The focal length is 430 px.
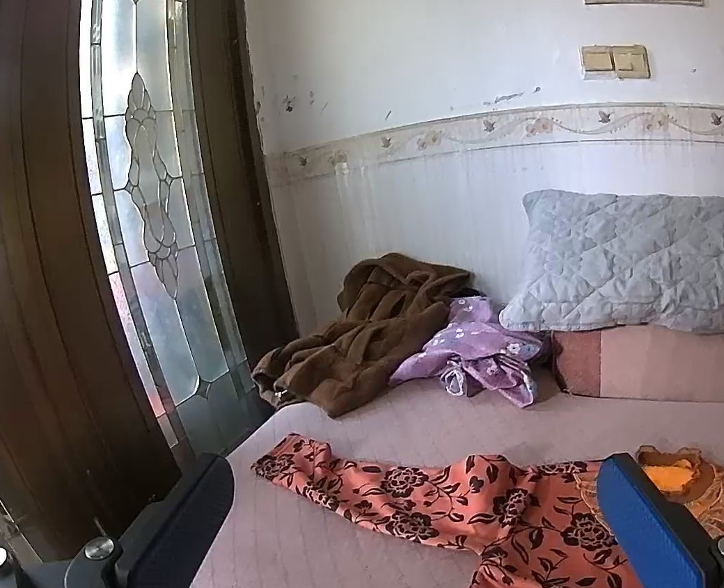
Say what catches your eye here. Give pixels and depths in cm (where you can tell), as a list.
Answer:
- brown robe [360, 334]: 92.8 cm
- glass door [150, 202]

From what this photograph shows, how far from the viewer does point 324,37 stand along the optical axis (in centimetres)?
113.5

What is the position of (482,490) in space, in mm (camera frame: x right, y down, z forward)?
(154, 257, 501)

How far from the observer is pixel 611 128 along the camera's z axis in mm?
840

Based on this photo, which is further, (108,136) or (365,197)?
(365,197)

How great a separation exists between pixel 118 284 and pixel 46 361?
25.5cm

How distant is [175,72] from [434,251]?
0.897m

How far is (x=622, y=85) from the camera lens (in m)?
0.793

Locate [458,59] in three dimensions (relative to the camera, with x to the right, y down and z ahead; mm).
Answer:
(232, -621, 979)

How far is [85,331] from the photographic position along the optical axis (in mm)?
787

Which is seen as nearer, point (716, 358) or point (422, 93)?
point (716, 358)

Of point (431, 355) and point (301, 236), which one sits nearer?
point (431, 355)

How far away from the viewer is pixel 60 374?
28.64 inches

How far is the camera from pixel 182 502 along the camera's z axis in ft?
0.271

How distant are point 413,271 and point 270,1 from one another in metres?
1.031

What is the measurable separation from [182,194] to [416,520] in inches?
37.56

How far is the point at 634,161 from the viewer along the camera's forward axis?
83.2 centimetres

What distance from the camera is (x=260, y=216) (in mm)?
1282
